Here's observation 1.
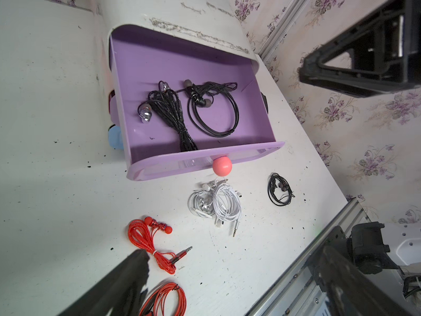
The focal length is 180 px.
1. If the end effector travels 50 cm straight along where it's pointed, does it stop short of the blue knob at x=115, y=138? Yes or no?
no
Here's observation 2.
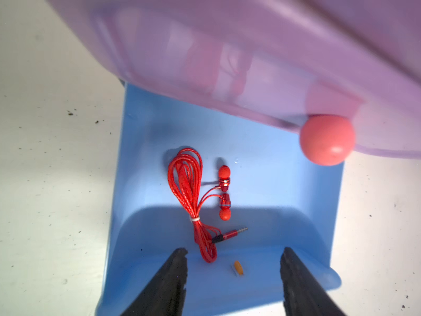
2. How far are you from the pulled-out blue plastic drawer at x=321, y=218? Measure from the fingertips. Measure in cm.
~14.2 cm
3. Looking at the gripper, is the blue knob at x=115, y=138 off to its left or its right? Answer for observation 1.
left
